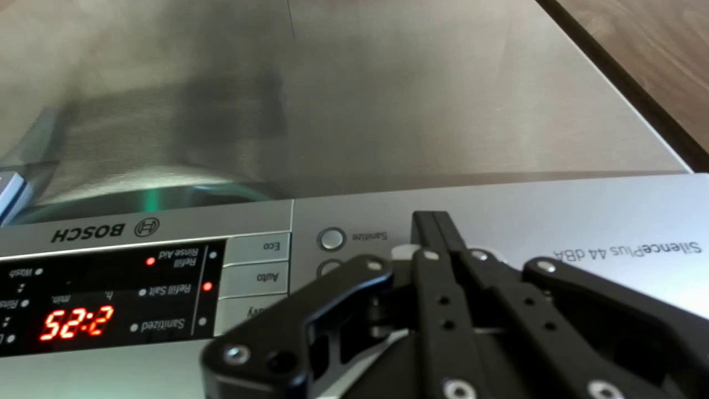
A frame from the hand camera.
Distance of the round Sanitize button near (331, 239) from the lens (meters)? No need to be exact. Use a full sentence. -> In this image, the depth of the round Sanitize button near (331, 239) is roughly 0.18 meters.
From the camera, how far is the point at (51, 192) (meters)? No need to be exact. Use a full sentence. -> From the viewpoint of this photo, the point at (51, 192) is 0.25 meters away.
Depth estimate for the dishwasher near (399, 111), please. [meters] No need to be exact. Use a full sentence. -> Relative to the camera, the dishwasher near (399, 111) sits at a depth of 0.28 meters.
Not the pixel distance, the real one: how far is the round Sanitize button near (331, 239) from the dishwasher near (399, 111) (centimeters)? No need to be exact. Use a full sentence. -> The 3D distance between the round Sanitize button near (331, 239) and the dishwasher near (399, 111) comes to 13 centimeters.
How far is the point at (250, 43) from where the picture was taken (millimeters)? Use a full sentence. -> Looking through the camera, the point at (250, 43) is about 381 millimeters away.
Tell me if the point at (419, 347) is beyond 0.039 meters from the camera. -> yes
